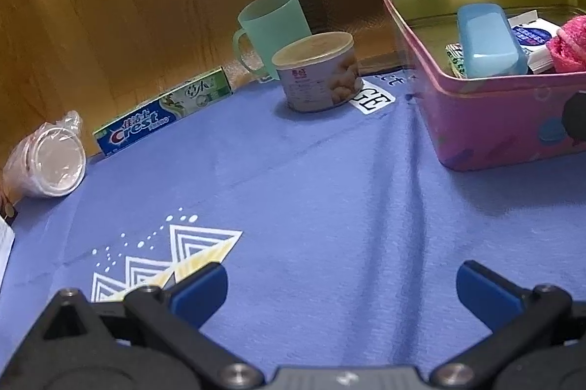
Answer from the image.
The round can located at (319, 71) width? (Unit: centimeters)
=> Roughly 7.7 centimeters.
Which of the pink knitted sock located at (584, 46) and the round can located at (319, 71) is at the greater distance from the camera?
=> The round can.
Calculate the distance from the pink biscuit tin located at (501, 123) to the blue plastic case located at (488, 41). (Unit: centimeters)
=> Roughly 9.5 centimeters.
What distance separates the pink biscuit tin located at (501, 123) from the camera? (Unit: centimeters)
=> Roughly 21.7 centimeters.
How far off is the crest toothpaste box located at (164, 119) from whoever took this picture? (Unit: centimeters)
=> Roughly 43.4 centimeters.
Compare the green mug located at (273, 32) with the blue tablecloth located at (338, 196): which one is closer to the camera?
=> The blue tablecloth.
